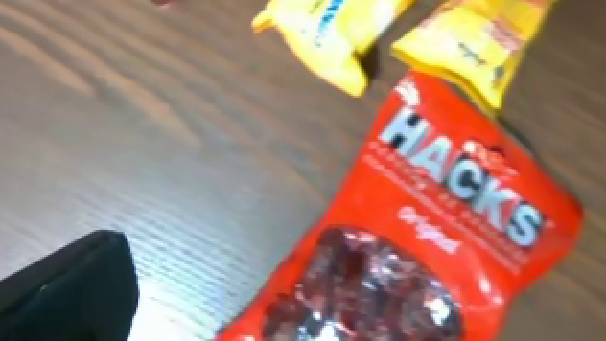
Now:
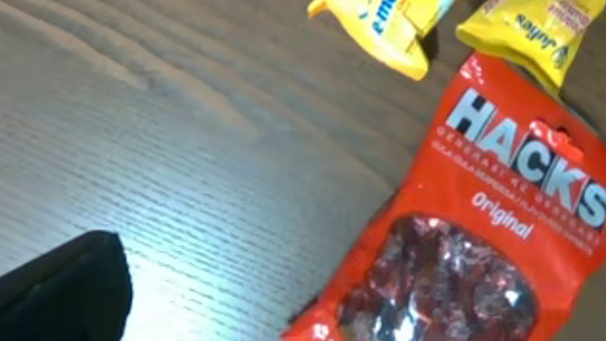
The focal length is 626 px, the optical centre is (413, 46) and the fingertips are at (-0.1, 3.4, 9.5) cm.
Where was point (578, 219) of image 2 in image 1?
[506, 237]
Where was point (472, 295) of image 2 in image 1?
[398, 310]
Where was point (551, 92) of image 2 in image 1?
[487, 113]
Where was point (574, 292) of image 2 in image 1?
[500, 311]
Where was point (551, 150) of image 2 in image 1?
[483, 169]
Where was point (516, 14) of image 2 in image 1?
[451, 34]
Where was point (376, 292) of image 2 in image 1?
[303, 303]
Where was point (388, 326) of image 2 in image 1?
[311, 339]
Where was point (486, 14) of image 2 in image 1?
[421, 33]
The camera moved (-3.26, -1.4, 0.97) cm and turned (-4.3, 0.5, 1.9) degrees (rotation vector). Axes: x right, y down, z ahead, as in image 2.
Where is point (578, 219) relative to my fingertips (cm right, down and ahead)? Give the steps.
Same point in image 1: (506, 237)
Lens distortion: small
Without the rotation = (506, 237) rotated by (4.3, -0.5, -1.9) degrees = (504, 183)
Disparity in x = 504 − 578 = -74 px
Pixels from centre = 504 − 413 = 91 px
Depth = (focal length × move right − pixels from centre × move ahead) / disparity = (626 × (-3.26) − 91 × 0.97) / (-74) = (-2040.76 − 88.27) / (-74) = -2129.03 / (-74) = 28.8 cm
Right of the camera = (x − centre x) × depth / focal length = (578 − 413) × 28.8 / 626 = 7.6 cm
Down from the camera = (y − centre y) × depth / focal length = (219 − 46) × 28.8 / 626 = 8.0 cm
Offset = (right, down, depth) − fingertips = (7.6, 8.0, 28.8) − (-0.1, 3.4, 9.5) = (7.7, 4.6, 19.3) cm
Would the fingertips close on that exact spot? no
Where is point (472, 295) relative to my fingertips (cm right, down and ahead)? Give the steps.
Same point in image 1: (398, 310)
Lens distortion: small
Without the rotation = (398, 310) rotated by (4.3, -0.5, -1.9) degrees = (401, 257)
Disparity in x = 401 − 472 = -71 px
Pixels from centre = 401 − 413 = -12 px
Depth = (focal length × move right − pixels from centre × move ahead) / disparity = (626 × (-3.26) − (-12) × 0.97) / (-71) = (-2040.76 − (-11.64)) / (-71) = -2029.12 / (-71) = 28.6 cm
Right of the camera = (x − centre x) × depth / focal length = (472 − 413) × 28.6 / 626 = 2.7 cm
Down from the camera = (y − centre y) × depth / focal length = (295 − 46) × 28.6 / 626 = 11.4 cm
Offset = (right, down, depth) − fingertips = (2.7, 11.4, 28.6) − (-0.1, 3.4, 9.5) = (2.8, 8.0, 19.1) cm
Would the fingertips close on that exact spot? no
